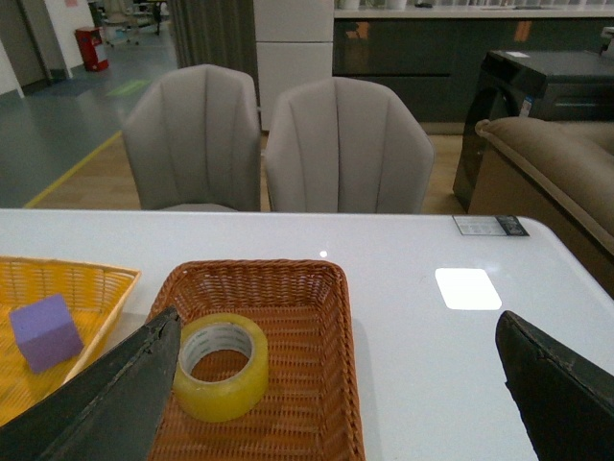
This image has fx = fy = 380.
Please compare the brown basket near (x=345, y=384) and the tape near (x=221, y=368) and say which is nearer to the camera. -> brown basket
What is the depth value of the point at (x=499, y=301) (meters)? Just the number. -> 0.613
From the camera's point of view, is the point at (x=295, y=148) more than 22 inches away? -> Yes.
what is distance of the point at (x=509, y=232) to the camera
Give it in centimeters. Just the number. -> 77.1
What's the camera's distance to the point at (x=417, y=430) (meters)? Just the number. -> 0.422
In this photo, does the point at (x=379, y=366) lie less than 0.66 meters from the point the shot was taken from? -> Yes.
